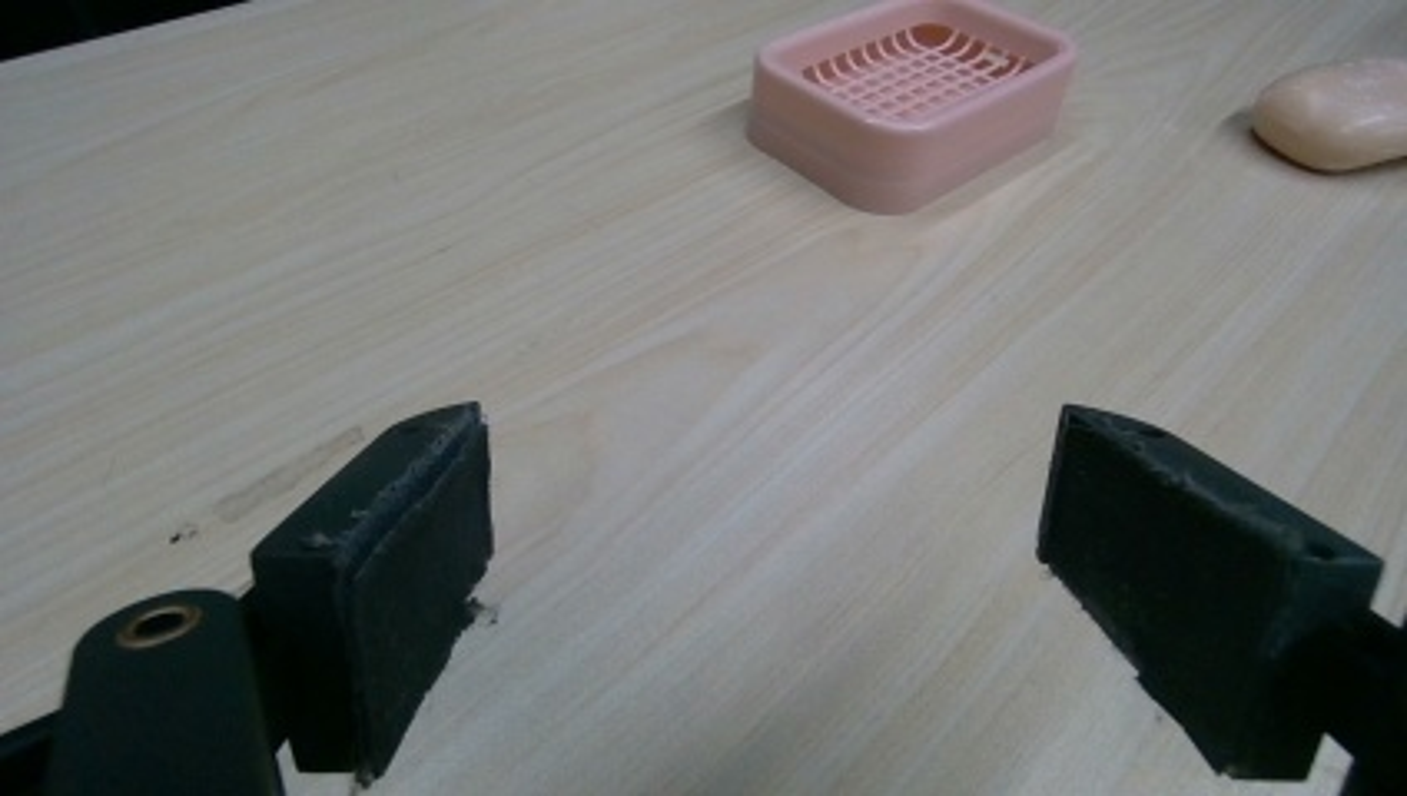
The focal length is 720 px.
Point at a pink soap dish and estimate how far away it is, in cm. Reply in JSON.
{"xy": [910, 91], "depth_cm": 30.1}
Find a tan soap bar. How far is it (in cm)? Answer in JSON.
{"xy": [1332, 111], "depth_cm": 28.2}
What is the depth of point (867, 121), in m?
0.251
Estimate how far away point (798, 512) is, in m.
0.188
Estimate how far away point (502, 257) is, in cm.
25.0
